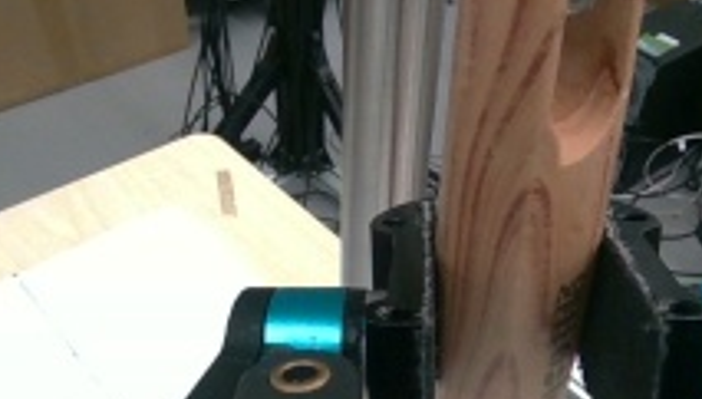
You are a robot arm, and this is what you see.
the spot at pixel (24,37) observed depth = 180.7 centimeters
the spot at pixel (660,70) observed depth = 142.8 centimeters
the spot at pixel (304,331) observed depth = 8.1 centimeters
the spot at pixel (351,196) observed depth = 15.0 centimeters
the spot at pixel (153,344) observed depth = 51.5 centimeters
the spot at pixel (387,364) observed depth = 7.4 centimeters
